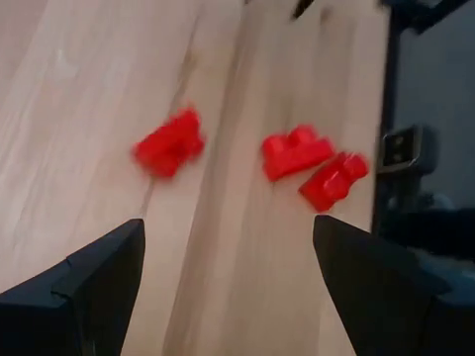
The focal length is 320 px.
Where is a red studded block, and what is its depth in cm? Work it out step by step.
Location: (171, 146)
Edge pixels: (145, 167), (199, 124)
Apparent span = sqrt((199 - 145)**2 + (167 - 124)**2) = 69 px
True span ~ 6.2 cm
Depth = focal length * true span / apparent span = 320 * 6.2 / 69 = 28.8 cm
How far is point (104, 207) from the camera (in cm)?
27.6
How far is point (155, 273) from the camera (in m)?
0.274
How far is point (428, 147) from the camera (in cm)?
30.6
